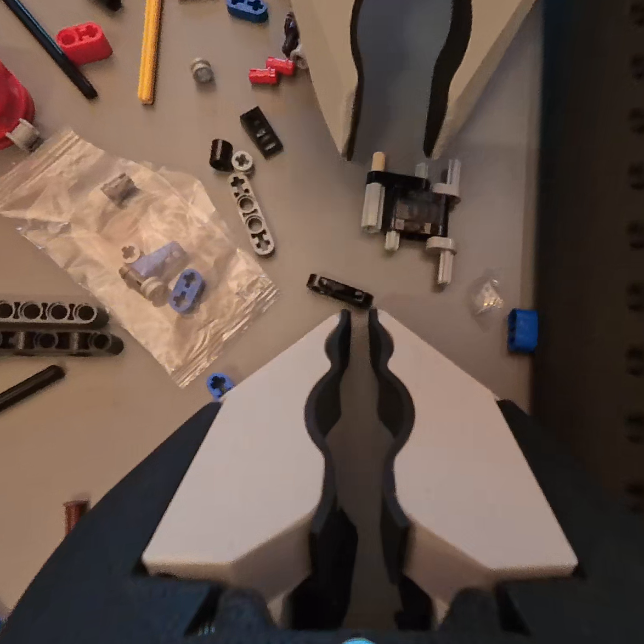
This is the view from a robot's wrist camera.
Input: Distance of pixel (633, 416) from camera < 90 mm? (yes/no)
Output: no
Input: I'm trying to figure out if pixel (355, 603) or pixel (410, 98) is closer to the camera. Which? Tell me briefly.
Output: Pixel (355, 603), I think.
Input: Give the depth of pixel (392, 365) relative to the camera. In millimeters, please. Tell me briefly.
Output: Roughly 104 mm from the viewpoint.
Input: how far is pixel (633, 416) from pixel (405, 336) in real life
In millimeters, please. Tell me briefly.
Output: About 83 mm apart.
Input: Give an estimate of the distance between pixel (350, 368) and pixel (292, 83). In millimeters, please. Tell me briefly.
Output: Roughly 110 mm.
